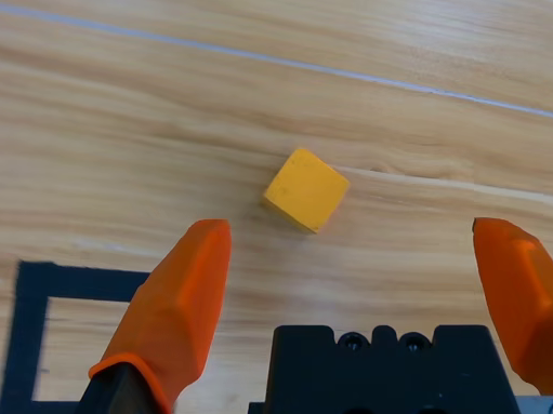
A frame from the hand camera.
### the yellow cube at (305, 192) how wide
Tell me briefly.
The real width of the yellow cube at (305, 192) is roughly 4.0 cm.

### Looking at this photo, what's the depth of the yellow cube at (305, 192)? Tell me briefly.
In camera coordinates, the yellow cube at (305, 192) has a depth of 25.6 cm.

